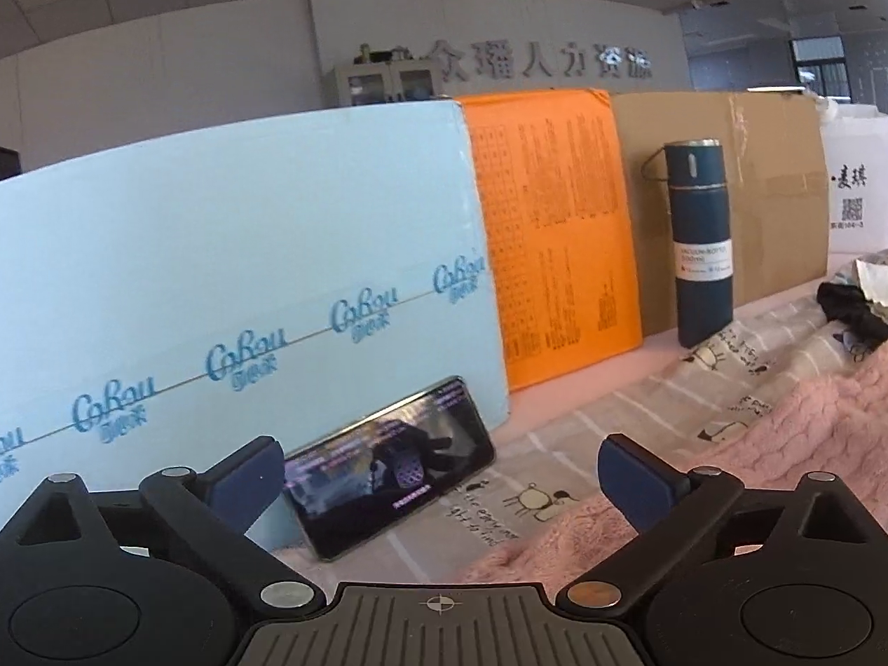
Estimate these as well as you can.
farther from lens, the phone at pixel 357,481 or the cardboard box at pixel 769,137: the cardboard box
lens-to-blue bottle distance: 464 mm
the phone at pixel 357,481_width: 74 mm
